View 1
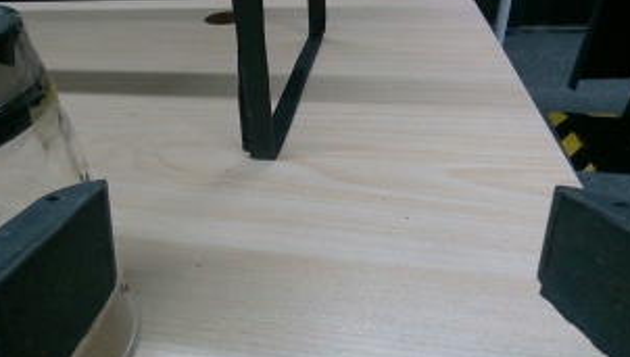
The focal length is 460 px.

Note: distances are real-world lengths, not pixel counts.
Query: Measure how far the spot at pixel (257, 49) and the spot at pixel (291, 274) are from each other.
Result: 100 millimeters
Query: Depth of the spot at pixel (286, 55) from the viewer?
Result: 364 millimeters
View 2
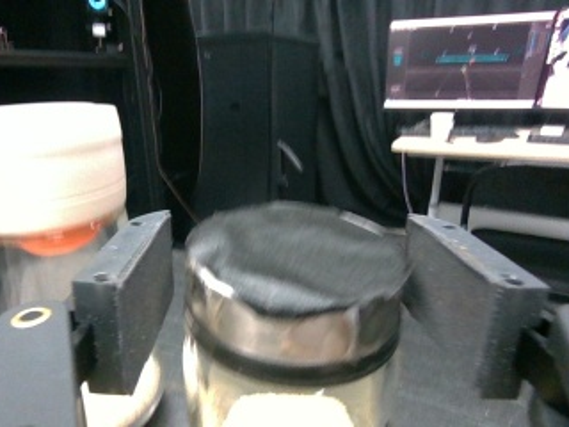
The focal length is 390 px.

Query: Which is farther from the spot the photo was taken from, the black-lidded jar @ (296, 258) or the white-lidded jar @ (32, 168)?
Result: the white-lidded jar
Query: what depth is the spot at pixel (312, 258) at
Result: 76 millimeters
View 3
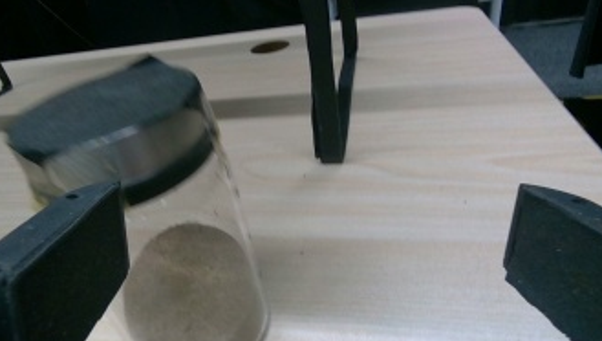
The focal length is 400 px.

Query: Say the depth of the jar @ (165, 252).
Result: 111 millimeters
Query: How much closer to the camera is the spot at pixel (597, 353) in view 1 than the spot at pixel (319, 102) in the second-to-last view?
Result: 2019 millimeters
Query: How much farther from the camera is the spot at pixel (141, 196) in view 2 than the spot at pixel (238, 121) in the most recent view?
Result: 1219 millimeters
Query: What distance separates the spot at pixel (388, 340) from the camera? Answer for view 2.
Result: 73 millimeters
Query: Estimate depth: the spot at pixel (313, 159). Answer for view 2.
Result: 2136 millimeters
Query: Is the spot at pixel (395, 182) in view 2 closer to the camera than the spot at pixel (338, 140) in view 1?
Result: no
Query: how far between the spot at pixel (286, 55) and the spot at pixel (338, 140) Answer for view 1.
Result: 140 millimeters
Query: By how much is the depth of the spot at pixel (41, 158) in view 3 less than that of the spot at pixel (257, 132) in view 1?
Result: 137 millimeters
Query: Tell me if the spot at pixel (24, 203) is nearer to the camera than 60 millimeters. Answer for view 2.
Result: no
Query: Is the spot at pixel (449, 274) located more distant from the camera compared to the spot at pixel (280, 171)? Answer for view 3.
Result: no
